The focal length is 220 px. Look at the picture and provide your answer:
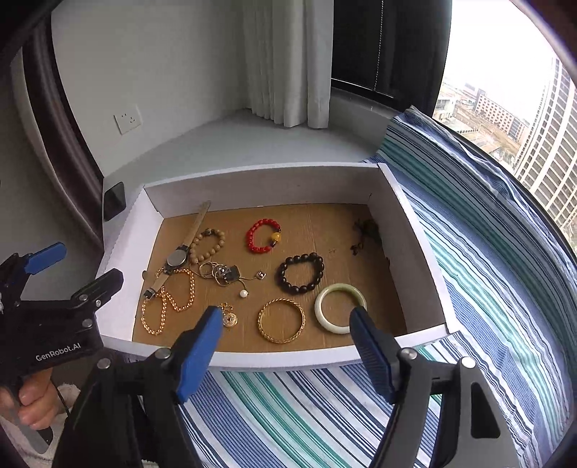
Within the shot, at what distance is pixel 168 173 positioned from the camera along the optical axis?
0.549 metres

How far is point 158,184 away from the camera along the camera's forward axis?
0.358 metres

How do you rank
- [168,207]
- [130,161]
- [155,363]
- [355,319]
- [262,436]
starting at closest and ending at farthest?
[155,363] < [355,319] < [262,436] < [168,207] < [130,161]

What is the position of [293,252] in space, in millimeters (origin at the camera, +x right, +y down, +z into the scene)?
(12, 8, 372)

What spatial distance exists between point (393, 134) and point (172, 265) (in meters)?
0.605

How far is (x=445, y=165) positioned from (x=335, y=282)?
1.329ft

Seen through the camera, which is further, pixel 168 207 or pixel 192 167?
pixel 192 167

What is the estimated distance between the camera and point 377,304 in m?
0.311

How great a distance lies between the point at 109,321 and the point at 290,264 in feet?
1.013

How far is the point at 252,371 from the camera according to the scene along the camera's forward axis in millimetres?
262

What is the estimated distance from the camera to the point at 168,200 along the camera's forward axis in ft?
1.298

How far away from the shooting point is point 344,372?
0.261 m

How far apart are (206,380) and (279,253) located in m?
0.234

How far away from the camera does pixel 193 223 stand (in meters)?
0.402

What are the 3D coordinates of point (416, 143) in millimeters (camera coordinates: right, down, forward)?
(331, -264, 444)

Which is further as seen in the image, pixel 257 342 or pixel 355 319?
pixel 257 342

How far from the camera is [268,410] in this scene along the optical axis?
0.234 m

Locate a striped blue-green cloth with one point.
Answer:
(486, 287)
